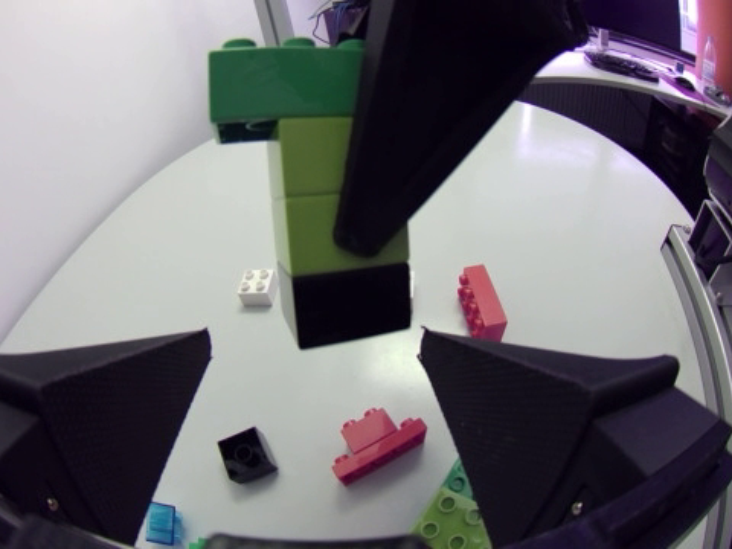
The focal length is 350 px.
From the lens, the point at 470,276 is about 11.1 in away.
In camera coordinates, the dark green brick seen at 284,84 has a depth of 2.7 in.
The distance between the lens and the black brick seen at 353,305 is 3.4 in.
